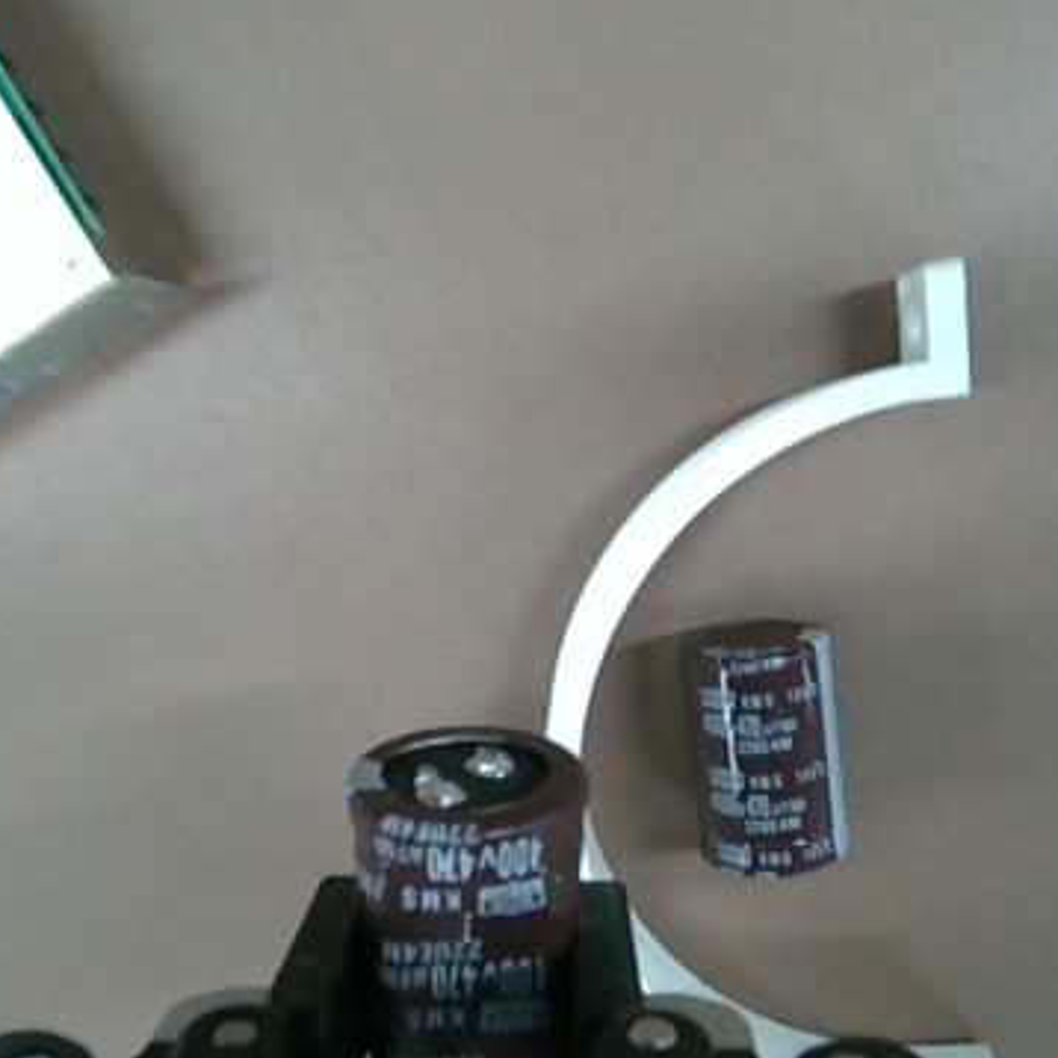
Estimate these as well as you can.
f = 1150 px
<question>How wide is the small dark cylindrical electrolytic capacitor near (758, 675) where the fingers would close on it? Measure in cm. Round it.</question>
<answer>3cm</answer>
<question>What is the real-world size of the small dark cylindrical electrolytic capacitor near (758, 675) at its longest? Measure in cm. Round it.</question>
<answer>5cm</answer>
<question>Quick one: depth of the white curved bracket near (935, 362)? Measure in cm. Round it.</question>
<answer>21cm</answer>
